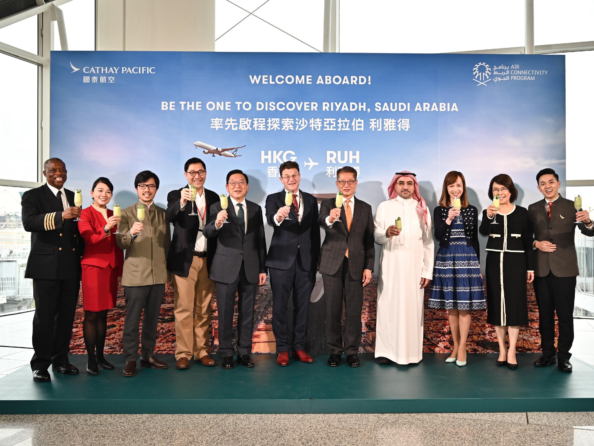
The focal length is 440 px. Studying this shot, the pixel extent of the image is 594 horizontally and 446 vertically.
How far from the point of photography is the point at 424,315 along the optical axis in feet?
15.0

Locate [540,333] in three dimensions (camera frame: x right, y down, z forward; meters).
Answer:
(2.30, 1.04, 4.06)

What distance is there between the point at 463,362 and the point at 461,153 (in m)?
2.09

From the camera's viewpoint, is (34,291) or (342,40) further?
(342,40)

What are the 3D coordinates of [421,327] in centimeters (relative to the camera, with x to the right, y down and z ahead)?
(116, 97, 404)

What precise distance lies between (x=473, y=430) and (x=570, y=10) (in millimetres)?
5519

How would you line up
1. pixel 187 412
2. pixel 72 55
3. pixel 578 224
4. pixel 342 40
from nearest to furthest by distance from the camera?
pixel 187 412 < pixel 578 224 < pixel 72 55 < pixel 342 40

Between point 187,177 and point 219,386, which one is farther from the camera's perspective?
point 187,177

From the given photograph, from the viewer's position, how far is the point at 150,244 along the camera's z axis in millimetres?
3781

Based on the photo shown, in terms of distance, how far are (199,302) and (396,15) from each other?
15.2 feet

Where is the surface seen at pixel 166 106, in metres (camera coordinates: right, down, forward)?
(-1.35, -1.21, 4.56)

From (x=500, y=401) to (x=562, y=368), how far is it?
43.7 inches

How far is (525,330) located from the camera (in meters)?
4.50

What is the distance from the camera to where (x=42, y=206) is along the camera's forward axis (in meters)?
3.60

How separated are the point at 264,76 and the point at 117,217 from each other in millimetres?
2149

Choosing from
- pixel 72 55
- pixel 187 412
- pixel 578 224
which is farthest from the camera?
pixel 72 55

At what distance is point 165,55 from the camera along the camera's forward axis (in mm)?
4572

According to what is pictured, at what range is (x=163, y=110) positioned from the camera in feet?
15.0

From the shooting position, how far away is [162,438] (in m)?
2.79

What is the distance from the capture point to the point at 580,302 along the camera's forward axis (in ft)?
20.1

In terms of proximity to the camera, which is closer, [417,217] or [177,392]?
[177,392]

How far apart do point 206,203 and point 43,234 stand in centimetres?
133

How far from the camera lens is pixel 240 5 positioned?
613 cm
